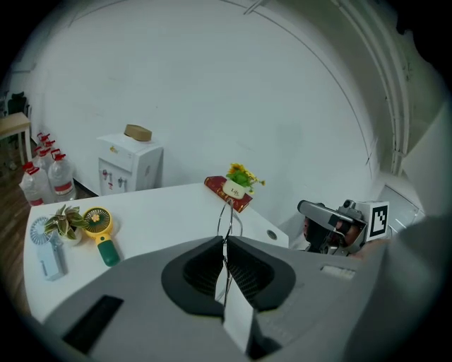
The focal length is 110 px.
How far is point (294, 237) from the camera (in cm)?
133.6
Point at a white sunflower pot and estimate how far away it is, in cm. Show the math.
Position in the image: (231, 189)
Edges: (223, 184), (243, 195)
Span in pixels = √((243 - 223)² + (195 - 184)²) = 23 px
True span ≈ 12.4 cm
Distance from the camera = focal length · true span / span in pixels = 110 · 12.4 / 23 = 59.3 cm
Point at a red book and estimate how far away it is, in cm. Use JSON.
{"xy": [215, 182], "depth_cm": 63.9}
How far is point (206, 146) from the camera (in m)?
0.726
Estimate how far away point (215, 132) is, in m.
0.691
